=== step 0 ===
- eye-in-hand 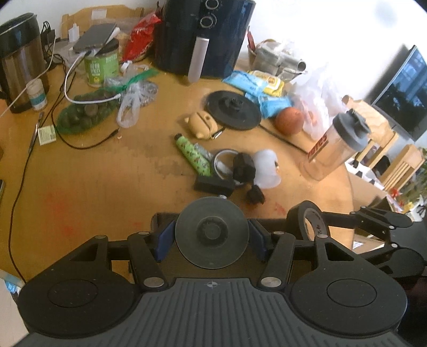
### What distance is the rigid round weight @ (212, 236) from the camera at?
The camera is 5.5 in from the rigid round weight @ (212, 236).

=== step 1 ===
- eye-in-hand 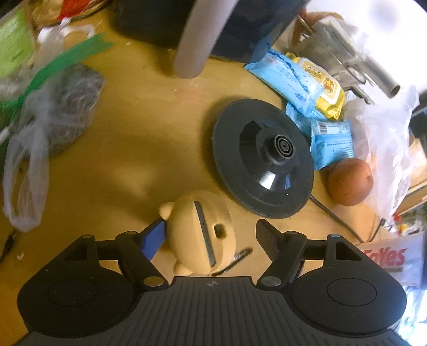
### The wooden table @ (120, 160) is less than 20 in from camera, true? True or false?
True

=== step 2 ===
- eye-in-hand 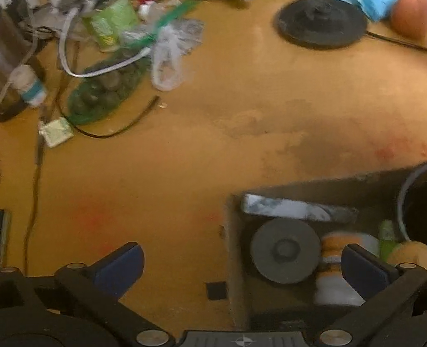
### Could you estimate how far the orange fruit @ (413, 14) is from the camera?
About 14.3 in.

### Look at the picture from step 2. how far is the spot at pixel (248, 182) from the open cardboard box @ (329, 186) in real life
Close to 4.4 in.

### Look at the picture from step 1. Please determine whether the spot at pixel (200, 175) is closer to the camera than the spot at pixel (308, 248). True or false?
False

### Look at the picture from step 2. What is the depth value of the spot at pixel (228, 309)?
Maybe 11.0 in.

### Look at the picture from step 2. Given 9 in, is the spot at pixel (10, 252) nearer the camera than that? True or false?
False

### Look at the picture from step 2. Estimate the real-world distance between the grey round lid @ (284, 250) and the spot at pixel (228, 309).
approx 3.4 in

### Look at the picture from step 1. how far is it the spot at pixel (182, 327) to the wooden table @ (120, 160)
The distance is about 6.5 in.

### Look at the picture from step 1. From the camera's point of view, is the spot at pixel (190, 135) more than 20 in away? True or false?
False

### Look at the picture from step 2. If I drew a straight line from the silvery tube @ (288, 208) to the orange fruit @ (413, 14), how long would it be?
About 15.2 in, straight-line.

